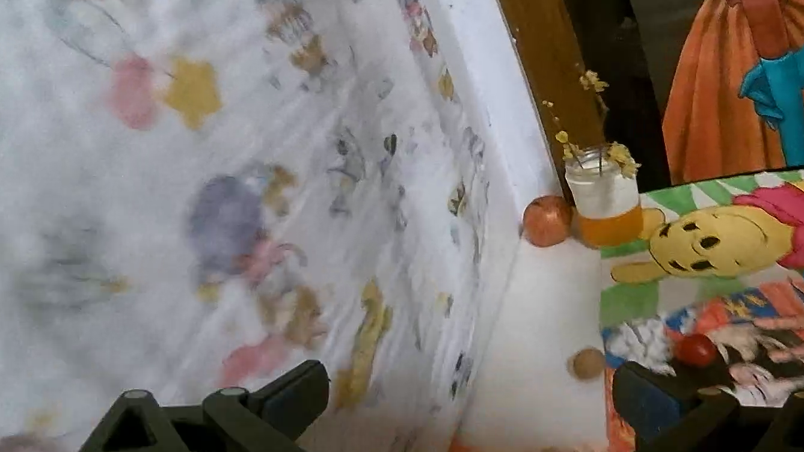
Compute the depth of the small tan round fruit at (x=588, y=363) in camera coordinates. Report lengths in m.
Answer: It's about 0.350 m away.
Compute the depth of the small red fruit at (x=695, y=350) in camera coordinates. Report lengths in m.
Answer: It's about 0.316 m away.
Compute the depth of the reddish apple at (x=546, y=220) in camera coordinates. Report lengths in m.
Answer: It's about 0.543 m away.
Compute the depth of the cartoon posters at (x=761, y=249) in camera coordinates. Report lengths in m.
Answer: It's about 0.401 m away.
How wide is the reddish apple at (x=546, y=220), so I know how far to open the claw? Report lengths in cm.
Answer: Around 6.0 cm, I'd say.
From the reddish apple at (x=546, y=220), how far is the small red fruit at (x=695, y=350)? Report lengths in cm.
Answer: About 27.0 cm.
